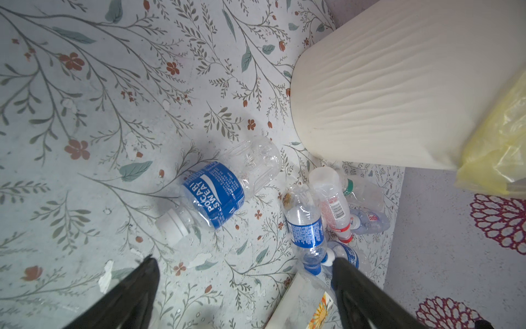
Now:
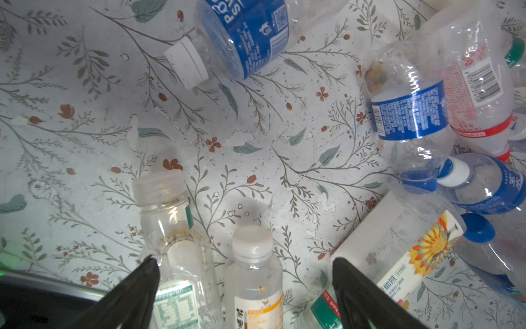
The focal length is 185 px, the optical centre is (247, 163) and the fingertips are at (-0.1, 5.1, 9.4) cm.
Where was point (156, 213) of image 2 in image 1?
out of view
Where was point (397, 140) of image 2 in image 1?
[300, 247]
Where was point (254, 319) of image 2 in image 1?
out of view
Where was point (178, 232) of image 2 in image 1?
out of view
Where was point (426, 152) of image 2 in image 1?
[315, 252]
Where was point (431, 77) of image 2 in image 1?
[315, 216]
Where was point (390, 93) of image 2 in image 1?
[296, 221]
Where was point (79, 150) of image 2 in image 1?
[39, 310]
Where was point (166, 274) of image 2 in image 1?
out of view
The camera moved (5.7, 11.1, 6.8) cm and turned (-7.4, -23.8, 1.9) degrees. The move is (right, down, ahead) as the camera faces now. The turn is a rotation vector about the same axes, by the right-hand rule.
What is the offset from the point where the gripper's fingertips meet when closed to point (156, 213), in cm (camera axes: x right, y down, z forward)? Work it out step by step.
Match in image 1: out of view, so can't triangulate
Estimated depth ≈ 14.5 cm
Right of the camera ≈ -7.1 cm
Down from the camera ≈ 3.7 cm
Offset = (right, down, depth) - fingertips = (-7.1, 3.7, 14.5) - (-0.1, 5.1, 9.4) = (-7.0, -1.4, 5.1) cm
Between the fingers? no
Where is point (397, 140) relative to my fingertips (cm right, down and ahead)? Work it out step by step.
Match in image 1: (300, 247)
Lens distortion: small, but non-square pixels can throw off triangulation
Estimated depth ≈ 19.1 cm
Right of the camera ≈ 15.6 cm
Down from the camera ≈ -2.2 cm
Offset = (right, down, depth) - fingertips = (15.6, -2.2, 19.1) - (-0.1, 5.1, 9.4) = (15.7, -7.3, 9.7) cm
Between the fingers? no
